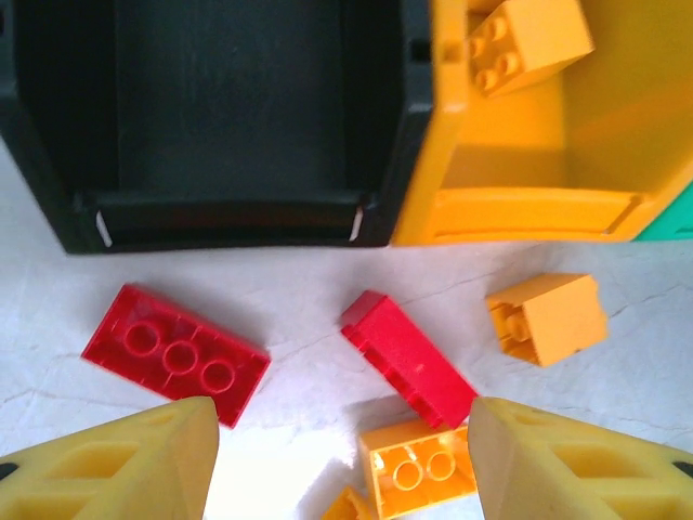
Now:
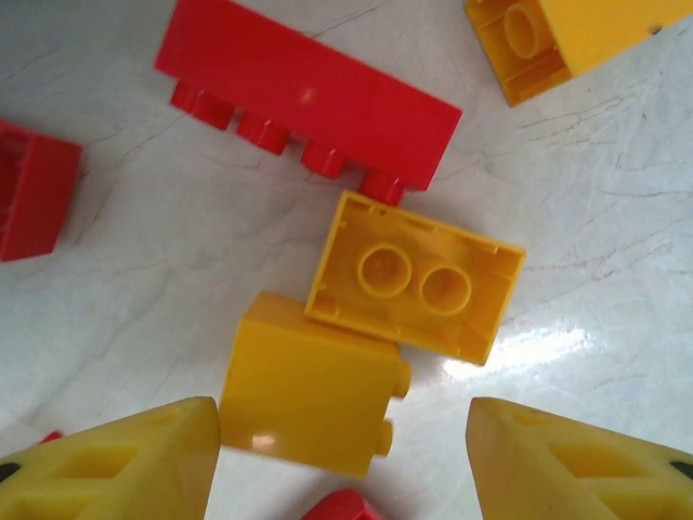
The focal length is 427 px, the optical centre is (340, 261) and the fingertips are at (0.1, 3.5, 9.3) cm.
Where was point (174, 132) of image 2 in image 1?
[320, 344]
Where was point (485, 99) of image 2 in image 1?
[489, 347]
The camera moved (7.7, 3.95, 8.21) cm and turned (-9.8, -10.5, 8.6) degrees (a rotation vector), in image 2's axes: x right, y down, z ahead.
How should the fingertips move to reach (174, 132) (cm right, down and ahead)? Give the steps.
Same point in image 1: (320, 344)
Lens distortion: small
Corrected for the turn = (320, 344) rotated by (9.8, 10.5, -8.6) degrees = (405, 267)
Disparity in x = 405 − 174 = 231 px
Pixels from centre = 405 − 340 = 65 px
Depth = (focal length × move right − pixels from centre × move ahead) / disparity = (427 × 7.7 − 65 × 8.21) / 231 = (3287.9 − 533.65) / 231 = 2754.25 / 231 = 11.9 cm
Right of the camera = (x − centre x) × depth / focal length = (174 − 340) × 11.9 / 427 = -4.6 cm
Down from the camera = (y − centre y) × depth / focal length = (132 − 261) × 11.9 / 427 = -3.6 cm
Offset = (right, down, depth) − fingertips = (-4.6, -3.6, 11.9) − (0.1, 3.5, 9.3) = (-4.7, -7.1, 2.6) cm
If I closed now, would that point be between the fingertips? no
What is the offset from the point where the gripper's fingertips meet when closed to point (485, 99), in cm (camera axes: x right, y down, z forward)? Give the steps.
Same point in image 1: (489, 347)
Lens distortion: small
Corrected for the turn = (489, 347) rotated by (9.8, 10.5, -8.6) degrees = (587, 246)
Disparity in y = 246 − 99 = 147 px
Pixels from centre = 246 − 261 = -15 px
Depth = (focal length × move down − pixels from centre × move ahead) / disparity = (427 × 3.95 − (-15) × 8.21) / 147 = (1686.65 − (-123.15)) / 147 = 1809.8 / 147 = 12.3 cm
Right of the camera = (x − centre x) × depth / focal length = (485 − 340) × 12.3 / 427 = 4.2 cm
Down from the camera = (y − centre y) × depth / focal length = (99 − 261) × 12.3 / 427 = -4.7 cm
Offset = (right, down, depth) − fingertips = (4.2, -4.7, 12.3) − (0.1, 3.5, 9.3) = (4.1, -8.2, 3.0) cm
If I closed now, would that point be between the fingertips? no
